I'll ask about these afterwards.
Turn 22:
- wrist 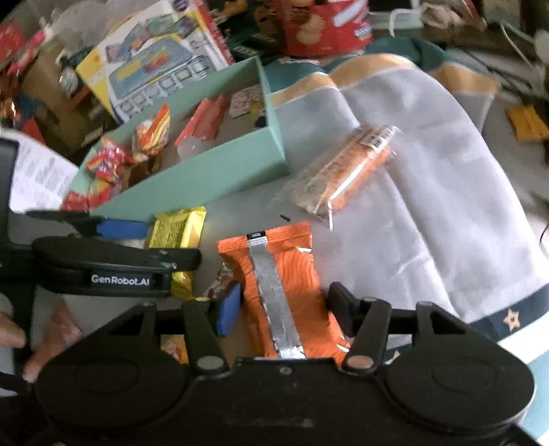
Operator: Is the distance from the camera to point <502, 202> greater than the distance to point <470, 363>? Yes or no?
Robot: yes
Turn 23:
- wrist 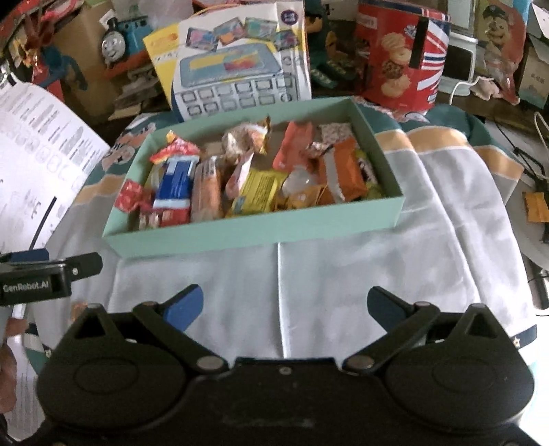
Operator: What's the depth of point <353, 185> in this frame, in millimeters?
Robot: In camera coordinates, point <353, 185> has a depth of 298 mm.
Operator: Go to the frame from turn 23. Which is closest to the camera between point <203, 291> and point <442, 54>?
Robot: Looking at point <203, 291> and point <442, 54>, what sits nearer the lens is point <203, 291>.
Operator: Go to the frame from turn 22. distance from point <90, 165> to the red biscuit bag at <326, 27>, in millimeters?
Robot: The red biscuit bag at <326, 27> lies at a distance from point <90, 165> of about 476 mm.
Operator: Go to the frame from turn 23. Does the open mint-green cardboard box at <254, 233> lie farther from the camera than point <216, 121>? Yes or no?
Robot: no
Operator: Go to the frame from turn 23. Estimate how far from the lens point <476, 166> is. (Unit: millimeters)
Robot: The distance from the camera to point <476, 166> is 347 mm.
